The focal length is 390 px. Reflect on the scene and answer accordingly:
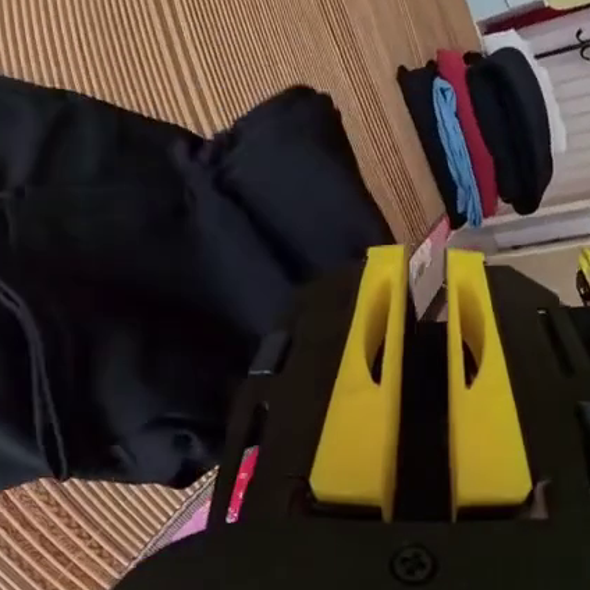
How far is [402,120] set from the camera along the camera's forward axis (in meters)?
0.702

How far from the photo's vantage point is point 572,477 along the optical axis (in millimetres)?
54

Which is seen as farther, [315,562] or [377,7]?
[377,7]

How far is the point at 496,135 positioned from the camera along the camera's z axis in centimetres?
64.1

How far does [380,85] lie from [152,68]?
17.91 inches

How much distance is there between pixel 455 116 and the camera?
0.653m

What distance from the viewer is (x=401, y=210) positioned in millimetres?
669

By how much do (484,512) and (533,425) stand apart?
0.020 m

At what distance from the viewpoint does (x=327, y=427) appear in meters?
0.076

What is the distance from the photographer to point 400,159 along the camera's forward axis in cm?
68.3

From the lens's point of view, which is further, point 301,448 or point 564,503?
point 301,448

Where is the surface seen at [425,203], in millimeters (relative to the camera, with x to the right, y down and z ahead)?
(252, -181, 737)

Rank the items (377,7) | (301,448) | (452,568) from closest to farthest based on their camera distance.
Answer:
(452,568) → (301,448) → (377,7)

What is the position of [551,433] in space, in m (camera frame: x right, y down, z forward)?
(0.046, 0.028, 0.061)

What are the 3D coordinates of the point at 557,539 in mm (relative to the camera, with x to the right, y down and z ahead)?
(35, 38, 43)

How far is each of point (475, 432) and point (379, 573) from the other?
0.032 m

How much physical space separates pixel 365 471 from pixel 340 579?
0.070 feet

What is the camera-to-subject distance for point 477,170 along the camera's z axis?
68.6 cm

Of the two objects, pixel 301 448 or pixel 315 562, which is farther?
pixel 301 448

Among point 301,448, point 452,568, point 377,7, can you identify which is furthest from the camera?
point 377,7

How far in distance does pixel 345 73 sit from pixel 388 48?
0.658 ft

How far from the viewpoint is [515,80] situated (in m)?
0.573
